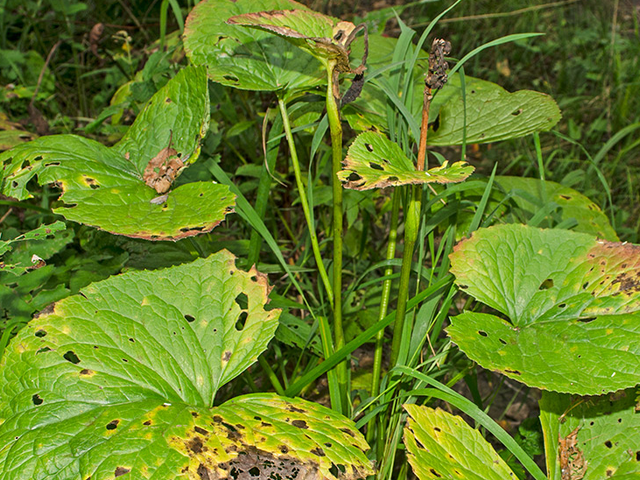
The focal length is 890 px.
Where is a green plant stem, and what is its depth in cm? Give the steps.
Pixel: (337, 207)
Edge pixels: (331, 64), (340, 347)
Size in pixels = √((340 − 331)² + (347 − 64)²) = 283 px
Actual size ≈ 20.3 cm
Depth = focal length × actual size / size in pixels = 890 × 20.3 / 283 = 63.8 cm
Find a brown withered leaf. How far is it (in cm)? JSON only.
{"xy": [571, 460], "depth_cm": 63.8}
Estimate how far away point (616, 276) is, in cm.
62.3
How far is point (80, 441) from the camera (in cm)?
51.4
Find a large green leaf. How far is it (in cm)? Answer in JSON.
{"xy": [155, 399], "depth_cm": 55.2}
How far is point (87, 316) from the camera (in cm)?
57.3
